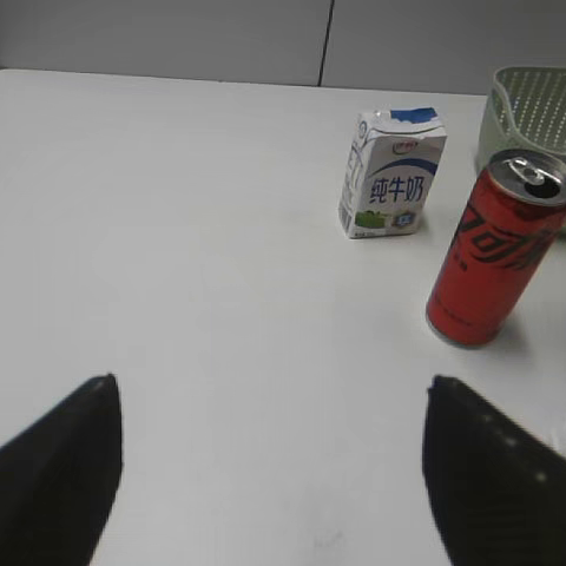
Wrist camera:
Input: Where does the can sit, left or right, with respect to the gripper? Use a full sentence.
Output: The side of the gripper that the can is on is the right.
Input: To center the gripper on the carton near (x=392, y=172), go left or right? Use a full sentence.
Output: To line up with the carton, the gripper must shift right.
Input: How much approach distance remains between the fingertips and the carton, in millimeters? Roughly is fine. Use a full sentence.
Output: The approach-axis offset between the TCP and the carton is 349 mm.
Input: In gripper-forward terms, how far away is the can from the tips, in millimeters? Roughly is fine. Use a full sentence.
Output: The forward offset of the can from the gripper's fingertips along the gripper's pointing direction is 239 mm.
